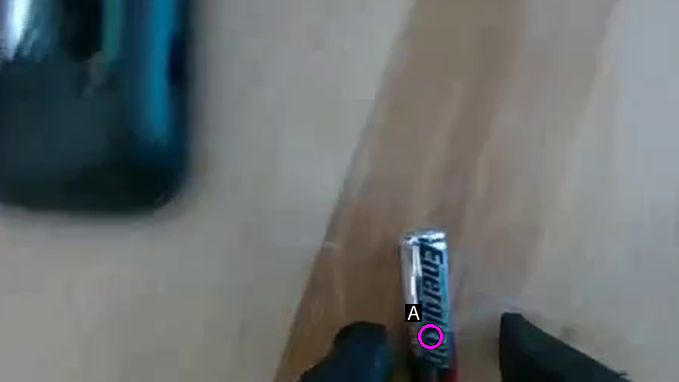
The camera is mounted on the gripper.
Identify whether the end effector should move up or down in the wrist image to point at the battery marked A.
For pointing at the battery marked A, the required shift in the wrist image is up.

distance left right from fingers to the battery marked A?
Measured sideways from the fingers, the position of the battery marked A is 0.2 inches left.

